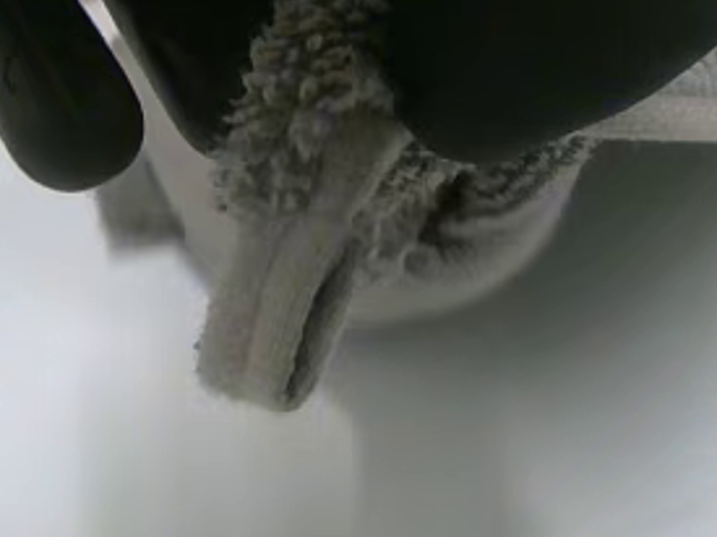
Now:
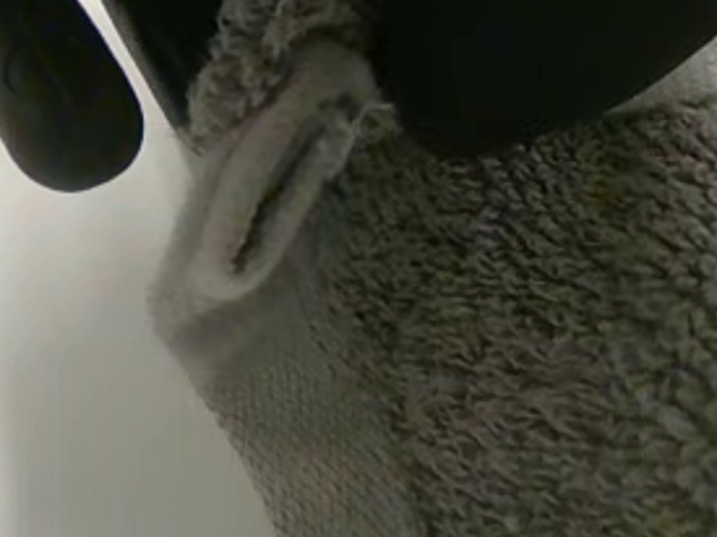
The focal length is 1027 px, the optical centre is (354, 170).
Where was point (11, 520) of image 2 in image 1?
out of view
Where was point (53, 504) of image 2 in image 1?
out of view
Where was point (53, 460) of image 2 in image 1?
out of view
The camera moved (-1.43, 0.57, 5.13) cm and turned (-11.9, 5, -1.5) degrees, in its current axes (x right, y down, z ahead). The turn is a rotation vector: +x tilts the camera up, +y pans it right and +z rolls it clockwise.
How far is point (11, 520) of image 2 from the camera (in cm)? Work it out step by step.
In image 1: out of view, so can't triangulate
Depth ≈ 18.0 cm
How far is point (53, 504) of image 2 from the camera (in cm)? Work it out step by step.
In image 1: out of view, so can't triangulate
Depth ≈ 18.0 cm
